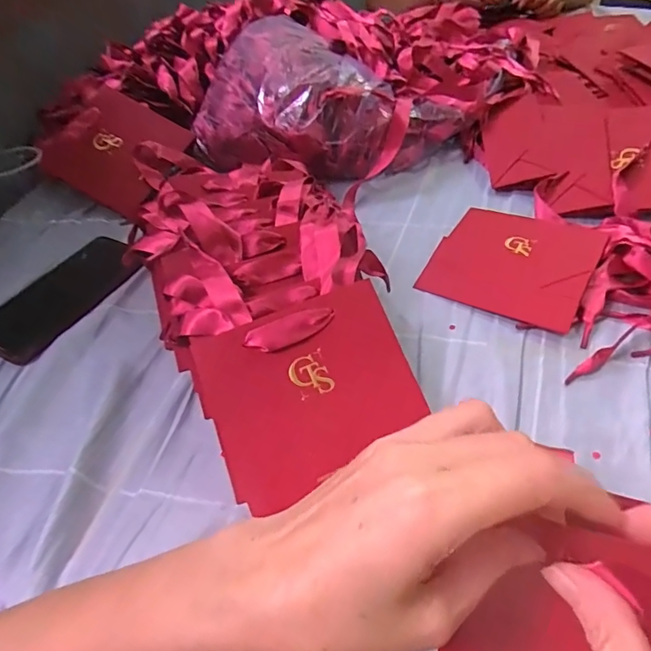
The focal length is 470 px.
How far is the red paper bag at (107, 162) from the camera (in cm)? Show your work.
Edge pixels: (45, 141), (147, 197)
Real size: about 15.1 cm
Size in pixels = sqrt((147 - 45)^2 + (197 - 141)^2) = 116 px
Distance from the camera = focal length * real size / size in pixels = 470 * 15.1 / 116 = 61.2 cm
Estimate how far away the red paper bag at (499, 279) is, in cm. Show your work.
Edge pixels: (442, 239), (587, 285)
Real size: about 14.8 cm
Size in pixels = sqrt((587 - 442)^2 + (285 - 239)^2) = 152 px
Distance from the camera = focal length * real size / size in pixels = 470 * 14.8 / 152 = 45.8 cm
